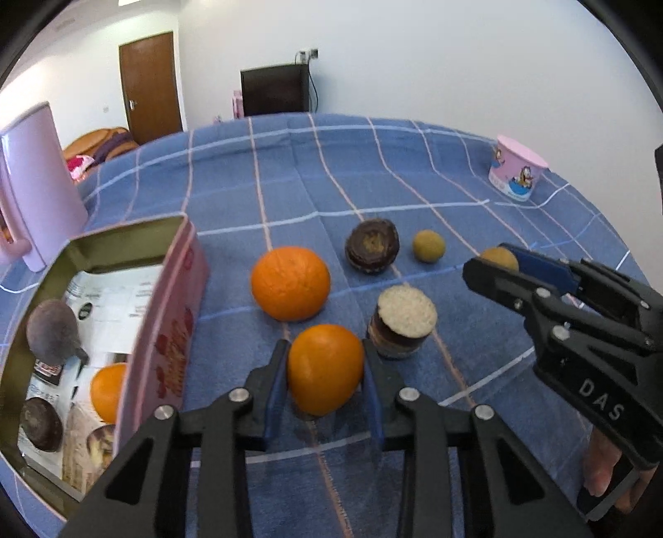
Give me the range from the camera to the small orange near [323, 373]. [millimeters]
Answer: 94 millimeters
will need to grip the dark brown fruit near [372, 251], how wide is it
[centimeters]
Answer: 3.7 centimeters
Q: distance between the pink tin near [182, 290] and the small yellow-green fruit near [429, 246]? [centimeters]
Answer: 17.5 centimeters
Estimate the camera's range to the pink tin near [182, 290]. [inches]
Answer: 5.2 inches
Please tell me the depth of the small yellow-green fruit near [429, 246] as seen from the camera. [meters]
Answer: 0.183 meters
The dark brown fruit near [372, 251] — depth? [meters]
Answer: 0.173 meters
